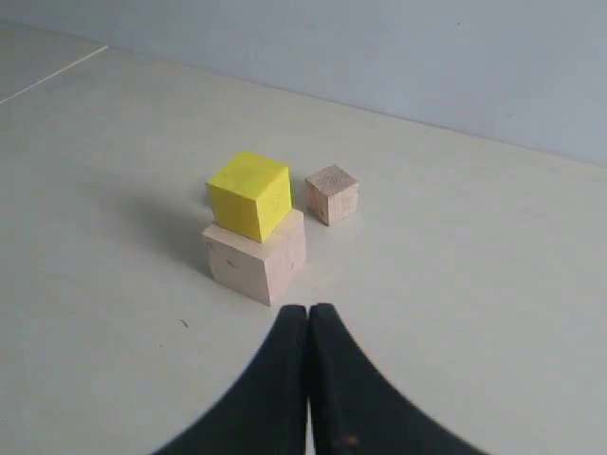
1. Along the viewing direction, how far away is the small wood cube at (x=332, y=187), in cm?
58.2 cm.
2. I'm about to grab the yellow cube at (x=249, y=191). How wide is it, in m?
0.089 m.
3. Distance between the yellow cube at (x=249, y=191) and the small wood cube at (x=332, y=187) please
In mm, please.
164 mm.
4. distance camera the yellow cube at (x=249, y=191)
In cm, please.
44.4 cm.
